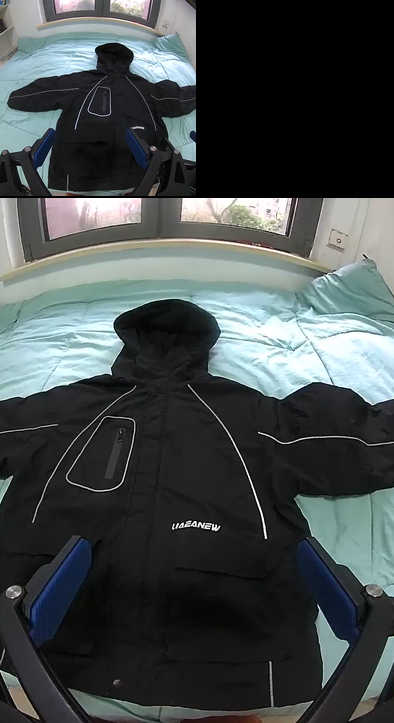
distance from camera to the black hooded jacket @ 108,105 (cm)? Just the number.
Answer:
42.0
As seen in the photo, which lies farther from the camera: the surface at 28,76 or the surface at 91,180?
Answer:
surface at 28,76
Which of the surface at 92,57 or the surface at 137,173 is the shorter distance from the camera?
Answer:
surface at 137,173
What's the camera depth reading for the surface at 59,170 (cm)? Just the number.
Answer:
24.1
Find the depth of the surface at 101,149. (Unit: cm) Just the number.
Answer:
29.0
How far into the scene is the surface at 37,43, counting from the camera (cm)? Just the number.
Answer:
71.4
